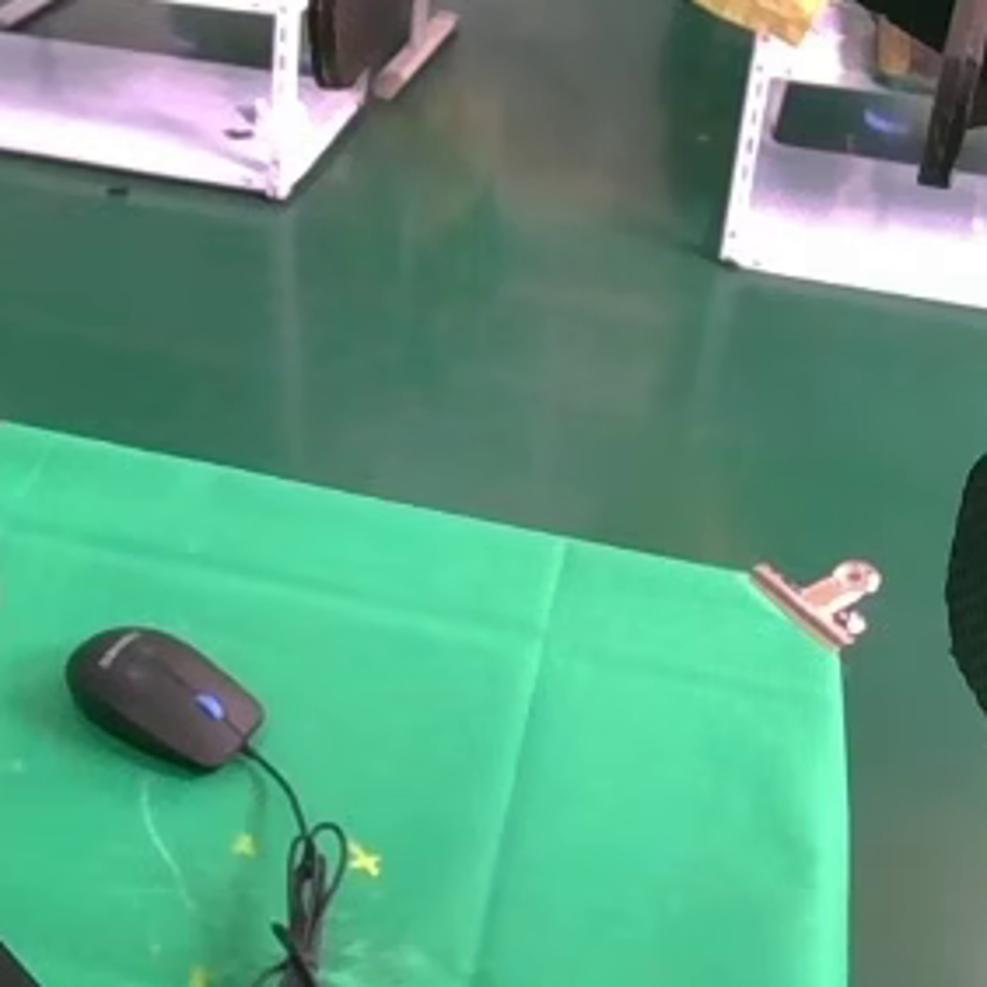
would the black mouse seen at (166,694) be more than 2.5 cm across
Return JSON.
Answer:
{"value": true}
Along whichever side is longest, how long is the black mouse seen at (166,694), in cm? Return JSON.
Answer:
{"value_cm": 10.0}
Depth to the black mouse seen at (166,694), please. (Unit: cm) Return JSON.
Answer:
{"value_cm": 74.6}
